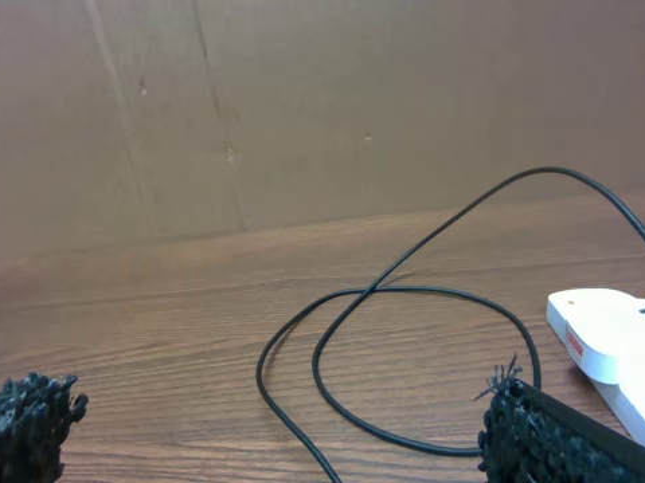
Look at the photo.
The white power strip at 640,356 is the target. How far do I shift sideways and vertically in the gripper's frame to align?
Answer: You'd move 21.3 centimetres right and 10.0 centimetres down.
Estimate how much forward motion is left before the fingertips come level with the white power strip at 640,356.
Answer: 13.6 centimetres or so.
